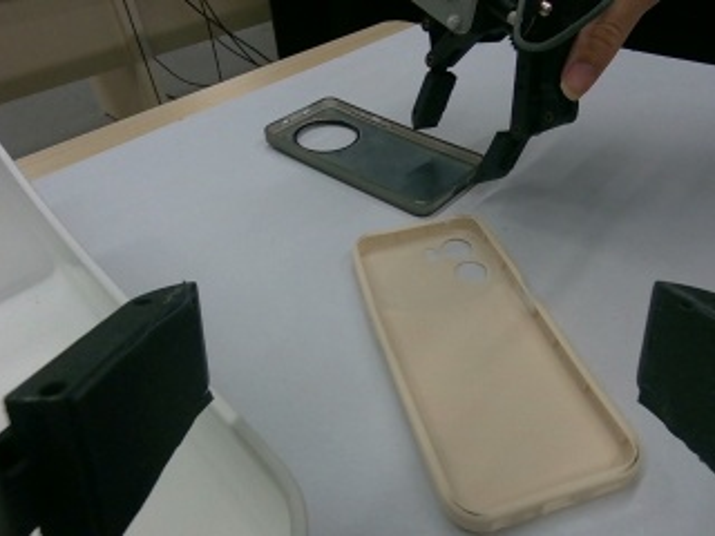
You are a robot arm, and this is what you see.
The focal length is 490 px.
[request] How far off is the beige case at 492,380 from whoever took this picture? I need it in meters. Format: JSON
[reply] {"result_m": 0.220}
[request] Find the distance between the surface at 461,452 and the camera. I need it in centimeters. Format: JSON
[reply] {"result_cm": 19.6}
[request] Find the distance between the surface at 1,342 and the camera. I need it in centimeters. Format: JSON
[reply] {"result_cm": 25.8}
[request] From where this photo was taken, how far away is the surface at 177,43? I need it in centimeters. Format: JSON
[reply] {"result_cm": 160.8}
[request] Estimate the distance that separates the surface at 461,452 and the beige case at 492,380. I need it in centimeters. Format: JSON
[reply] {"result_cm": 3.9}
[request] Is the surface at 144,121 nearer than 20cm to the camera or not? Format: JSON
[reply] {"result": false}
